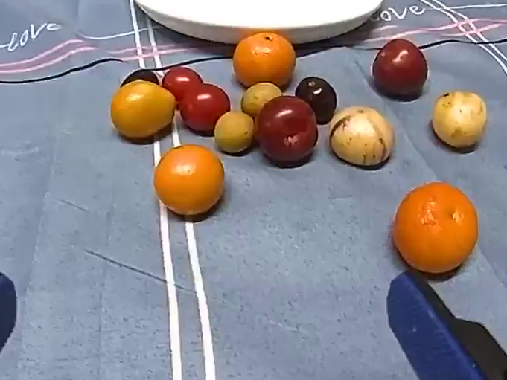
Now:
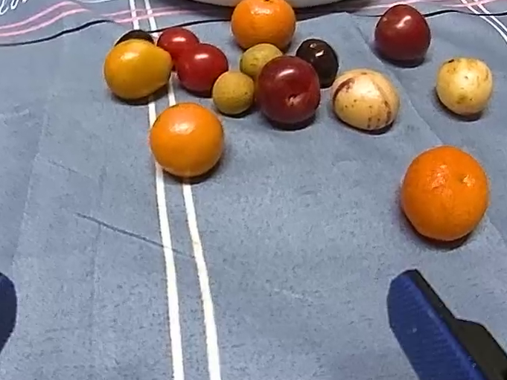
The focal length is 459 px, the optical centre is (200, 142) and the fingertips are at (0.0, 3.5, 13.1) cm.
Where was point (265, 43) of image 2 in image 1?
[265, 82]
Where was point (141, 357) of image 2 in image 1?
out of view
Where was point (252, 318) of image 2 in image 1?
[249, 350]
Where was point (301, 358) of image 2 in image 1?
out of view
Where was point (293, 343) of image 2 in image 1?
[286, 373]
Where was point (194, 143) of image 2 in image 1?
[196, 182]
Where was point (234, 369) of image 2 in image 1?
out of view
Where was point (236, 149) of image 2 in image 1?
[236, 187]
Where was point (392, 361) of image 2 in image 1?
out of view
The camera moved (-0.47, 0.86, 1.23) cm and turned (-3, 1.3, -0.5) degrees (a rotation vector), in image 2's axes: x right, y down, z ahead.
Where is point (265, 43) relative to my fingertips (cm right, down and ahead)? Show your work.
Match in image 1: (265, 82)
Lens distortion: too large to triangulate
Estimated depth ≈ 29.1 cm
Right of the camera = (x - centre x) * depth / focal length = (265 - 200) * 29.1 / 459 = 4.1 cm
Down from the camera = (y - centre y) * depth / focal length = (43 - 142) * 29.1 / 459 = -6.3 cm
Offset = (right, down, depth) - fingertips = (4.1, -6.3, 29.1) - (0.0, 3.5, 13.1) = (4.1, -9.8, 16.0) cm
Between the fingers? no
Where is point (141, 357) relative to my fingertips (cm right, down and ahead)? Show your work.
Match in image 1: out of view, so can't triangulate
Estimated depth ≈ 15.6 cm
Right of the camera ≈ -2.2 cm
Down from the camera ≈ 8.0 cm
Offset = (right, down, depth) - fingertips = (-2.2, 8.0, 15.6) - (0.0, 3.5, 13.1) = (-2.2, 4.5, 2.5) cm
Between the fingers? no
